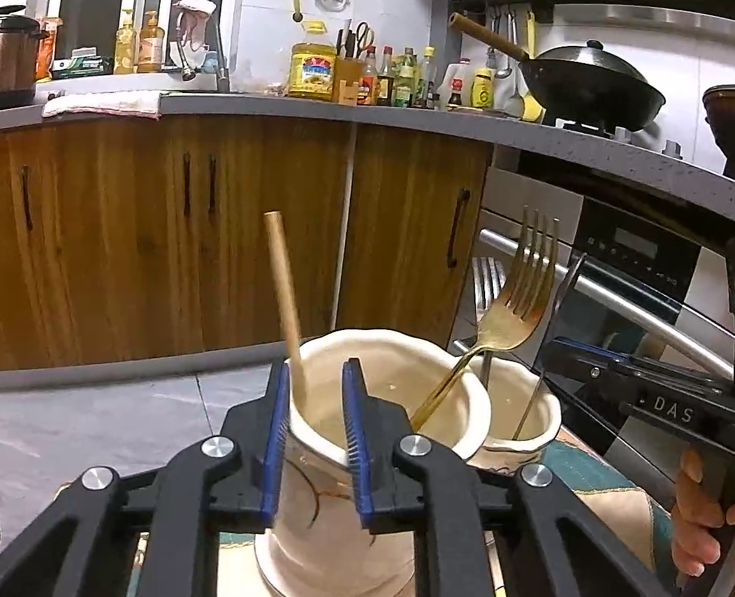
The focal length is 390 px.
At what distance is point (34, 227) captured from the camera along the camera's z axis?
2.147 ft

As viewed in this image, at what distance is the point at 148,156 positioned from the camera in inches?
29.36

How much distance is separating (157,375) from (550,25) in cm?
162.0

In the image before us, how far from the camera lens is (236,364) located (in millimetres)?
1126

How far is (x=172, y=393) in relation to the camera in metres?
1.00

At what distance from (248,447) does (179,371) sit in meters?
1.10

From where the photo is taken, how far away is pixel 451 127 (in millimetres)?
651

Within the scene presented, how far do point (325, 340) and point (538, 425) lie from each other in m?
0.14

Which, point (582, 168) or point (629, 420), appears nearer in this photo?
point (629, 420)

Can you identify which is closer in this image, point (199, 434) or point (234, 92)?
point (199, 434)

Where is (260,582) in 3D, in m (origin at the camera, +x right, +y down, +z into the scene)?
(-0.058, 0.174, 0.187)

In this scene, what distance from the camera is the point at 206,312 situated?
99.9 centimetres

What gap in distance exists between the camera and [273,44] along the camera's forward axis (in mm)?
1214

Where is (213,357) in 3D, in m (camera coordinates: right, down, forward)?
(-0.445, 0.176, 1.076)

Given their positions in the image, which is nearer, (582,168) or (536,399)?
(536,399)

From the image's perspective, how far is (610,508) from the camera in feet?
0.84

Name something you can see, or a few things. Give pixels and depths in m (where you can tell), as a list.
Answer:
- gold fork (515, 300): 0.160 m
- smaller holder (515, 421): 0.225 m
- wooden chopstick (283, 294)
- bigger holder (336, 523): 0.127 m

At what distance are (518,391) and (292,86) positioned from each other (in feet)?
4.34
